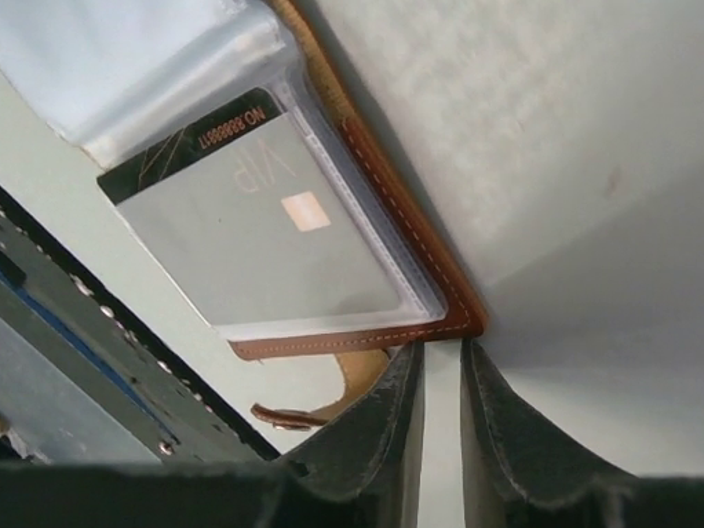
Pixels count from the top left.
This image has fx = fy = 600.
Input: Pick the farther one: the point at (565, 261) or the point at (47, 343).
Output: The point at (47, 343).
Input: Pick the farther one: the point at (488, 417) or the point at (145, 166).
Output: The point at (145, 166).
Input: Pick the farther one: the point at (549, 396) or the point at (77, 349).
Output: The point at (77, 349).
